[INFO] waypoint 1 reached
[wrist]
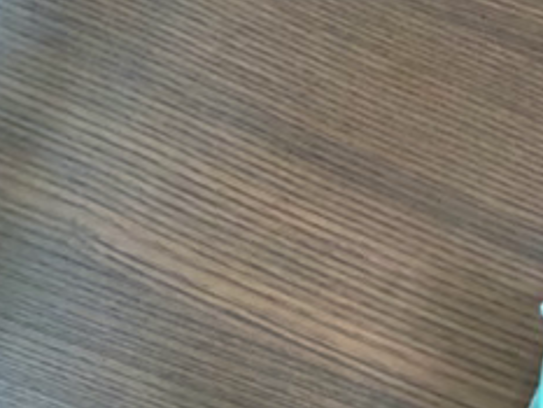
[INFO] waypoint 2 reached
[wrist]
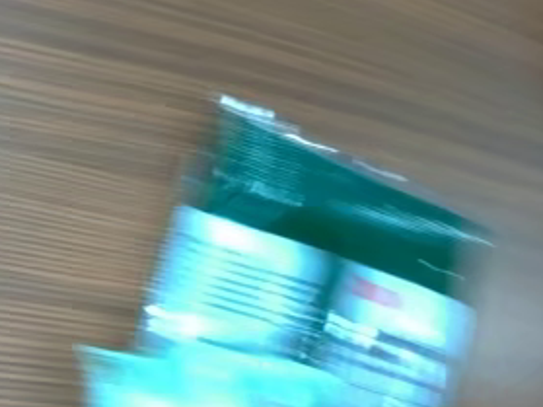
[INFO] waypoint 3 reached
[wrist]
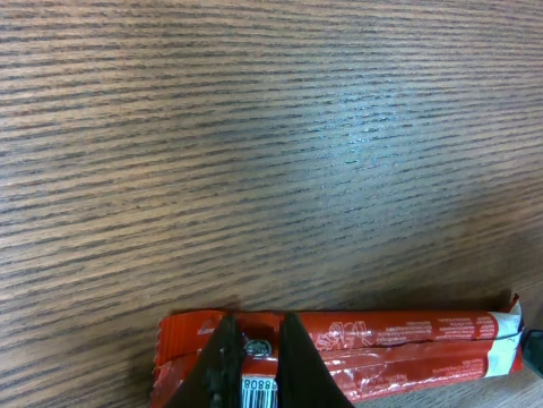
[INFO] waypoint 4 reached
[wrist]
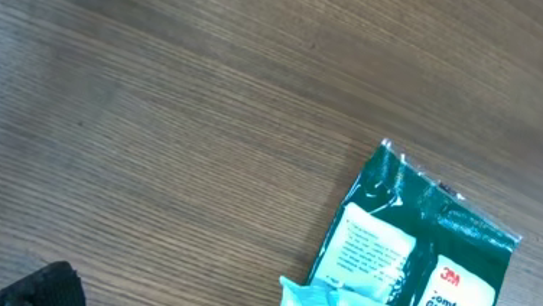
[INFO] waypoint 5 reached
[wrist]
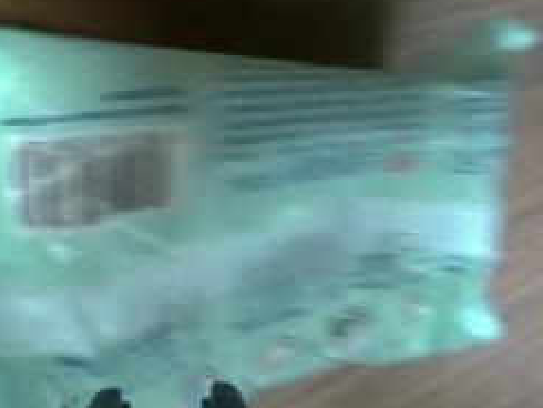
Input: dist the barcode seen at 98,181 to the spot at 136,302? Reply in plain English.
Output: Just about 2.3cm.
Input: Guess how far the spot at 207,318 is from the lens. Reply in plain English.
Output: About 12.9cm from the camera.
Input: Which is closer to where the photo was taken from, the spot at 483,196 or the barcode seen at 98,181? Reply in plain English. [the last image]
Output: It looks like the barcode seen at 98,181 is nearer.
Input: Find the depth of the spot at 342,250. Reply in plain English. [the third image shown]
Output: It's about 11.6cm away.
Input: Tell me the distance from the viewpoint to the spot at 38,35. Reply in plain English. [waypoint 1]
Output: The camera is 21.1cm from the spot at 38,35.
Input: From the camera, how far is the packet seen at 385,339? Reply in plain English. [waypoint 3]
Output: I'd estimate 11.6cm.
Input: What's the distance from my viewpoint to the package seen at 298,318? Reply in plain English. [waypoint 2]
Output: About 25.3cm from the camera.
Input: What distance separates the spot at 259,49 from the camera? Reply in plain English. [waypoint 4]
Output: 28.6cm, roughly.
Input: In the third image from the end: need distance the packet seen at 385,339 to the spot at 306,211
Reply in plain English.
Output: Roughly 4.9cm.
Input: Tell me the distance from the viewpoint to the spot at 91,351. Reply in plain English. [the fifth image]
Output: It's about 11.8cm away.
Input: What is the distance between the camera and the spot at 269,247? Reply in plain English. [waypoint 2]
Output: It's roughly 25.2cm from the lens.
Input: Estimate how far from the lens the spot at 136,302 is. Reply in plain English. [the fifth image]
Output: Roughly 11.8cm from the viewpoint.
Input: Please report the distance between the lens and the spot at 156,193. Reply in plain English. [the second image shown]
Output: Depth: 24.2cm.
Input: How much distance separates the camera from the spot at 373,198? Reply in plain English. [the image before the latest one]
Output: Roughly 29.3cm from the viewpoint.
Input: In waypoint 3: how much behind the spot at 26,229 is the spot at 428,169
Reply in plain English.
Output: The spot at 428,169 is 5.1cm farther back.
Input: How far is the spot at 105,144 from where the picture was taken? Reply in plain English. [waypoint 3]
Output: Maybe 8.1cm.
